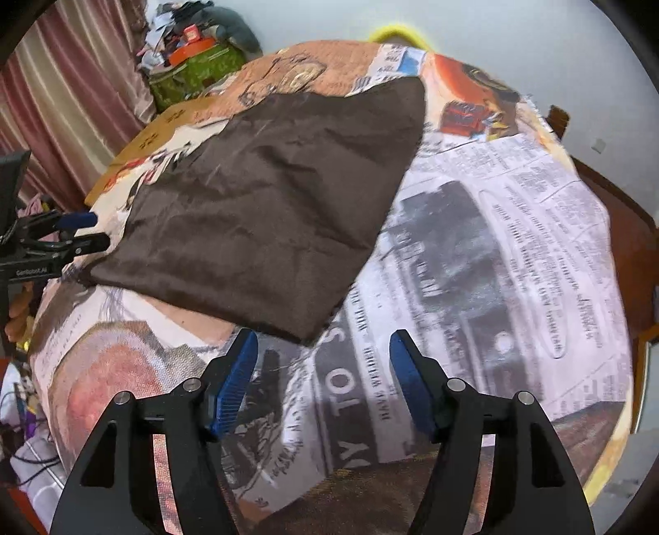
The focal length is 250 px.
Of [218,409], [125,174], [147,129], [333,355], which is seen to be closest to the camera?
[218,409]

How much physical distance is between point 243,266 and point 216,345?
0.183 feet

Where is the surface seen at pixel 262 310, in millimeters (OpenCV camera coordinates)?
(-36, 21, 150)

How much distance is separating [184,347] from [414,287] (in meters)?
0.15

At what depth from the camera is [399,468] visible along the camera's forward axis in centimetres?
9.8

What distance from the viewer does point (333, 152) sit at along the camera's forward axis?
193 mm

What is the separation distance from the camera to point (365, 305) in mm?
155

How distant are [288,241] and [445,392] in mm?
137

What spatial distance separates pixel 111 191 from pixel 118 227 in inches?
5.45

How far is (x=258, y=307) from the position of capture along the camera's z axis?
0.15 m

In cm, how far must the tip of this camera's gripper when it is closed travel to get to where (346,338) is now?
2.0

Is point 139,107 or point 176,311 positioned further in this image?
point 139,107

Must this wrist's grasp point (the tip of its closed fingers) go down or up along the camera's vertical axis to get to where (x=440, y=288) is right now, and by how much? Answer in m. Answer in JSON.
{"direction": "up", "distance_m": 0.028}

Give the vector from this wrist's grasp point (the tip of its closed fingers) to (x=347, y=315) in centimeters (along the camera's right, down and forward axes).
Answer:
(1.4, -1.2, 2.4)

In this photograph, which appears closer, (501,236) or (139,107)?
(501,236)

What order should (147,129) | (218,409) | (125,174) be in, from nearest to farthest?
(218,409), (125,174), (147,129)

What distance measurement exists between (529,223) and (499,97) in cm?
41.5

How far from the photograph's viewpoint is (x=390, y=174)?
0.18 metres

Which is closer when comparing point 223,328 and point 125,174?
point 223,328

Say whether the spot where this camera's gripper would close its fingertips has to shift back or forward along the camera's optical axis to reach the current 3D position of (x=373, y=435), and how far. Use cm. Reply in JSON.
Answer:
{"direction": "back", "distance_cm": 1.9}

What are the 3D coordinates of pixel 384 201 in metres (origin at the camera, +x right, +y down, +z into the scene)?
(0.045, -0.053, 0.176)

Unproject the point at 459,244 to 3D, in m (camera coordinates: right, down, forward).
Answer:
(0.092, -0.020, 0.151)

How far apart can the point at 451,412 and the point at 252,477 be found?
9.9cm

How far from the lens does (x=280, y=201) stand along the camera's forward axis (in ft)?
0.59

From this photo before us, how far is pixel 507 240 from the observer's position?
137mm

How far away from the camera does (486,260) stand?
0.14m

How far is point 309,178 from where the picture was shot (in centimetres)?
19.2
